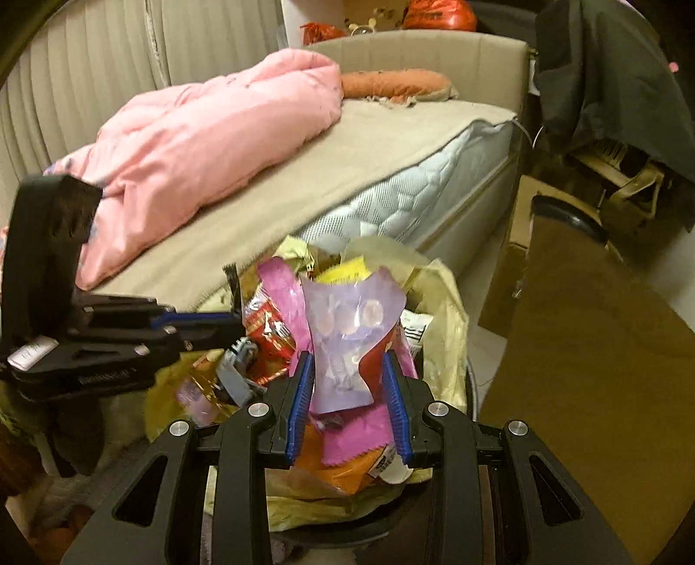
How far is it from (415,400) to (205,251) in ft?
0.83

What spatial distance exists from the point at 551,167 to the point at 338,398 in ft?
4.76

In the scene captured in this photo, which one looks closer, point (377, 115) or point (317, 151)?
point (317, 151)

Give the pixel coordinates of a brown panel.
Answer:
(599, 356)

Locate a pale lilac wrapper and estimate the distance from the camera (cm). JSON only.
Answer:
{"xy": [352, 330], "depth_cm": 12.9}

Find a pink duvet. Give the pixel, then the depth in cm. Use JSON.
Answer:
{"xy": [208, 144], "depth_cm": 27.6}

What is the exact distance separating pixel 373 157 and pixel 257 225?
21.2cm

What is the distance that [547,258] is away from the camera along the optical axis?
0.20 metres

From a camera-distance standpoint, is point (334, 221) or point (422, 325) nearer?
point (422, 325)

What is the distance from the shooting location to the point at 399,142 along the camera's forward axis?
1.355ft

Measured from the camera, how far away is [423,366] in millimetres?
167

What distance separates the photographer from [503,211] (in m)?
1.01

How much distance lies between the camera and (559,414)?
0.379ft

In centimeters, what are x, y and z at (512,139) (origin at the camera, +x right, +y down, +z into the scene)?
(60.7, -56.3, 73.5)

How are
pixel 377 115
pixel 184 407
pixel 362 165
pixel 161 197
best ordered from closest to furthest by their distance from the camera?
pixel 184 407
pixel 161 197
pixel 362 165
pixel 377 115

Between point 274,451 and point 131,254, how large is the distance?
1.099 ft

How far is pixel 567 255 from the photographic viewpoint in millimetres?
197

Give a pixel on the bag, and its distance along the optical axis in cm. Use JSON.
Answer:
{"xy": [447, 304], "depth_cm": 16.7}

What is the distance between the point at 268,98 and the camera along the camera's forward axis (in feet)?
1.09

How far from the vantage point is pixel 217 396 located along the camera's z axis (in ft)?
0.48

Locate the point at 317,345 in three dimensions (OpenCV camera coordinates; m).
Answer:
(-0.014, 0.026, 0.128)
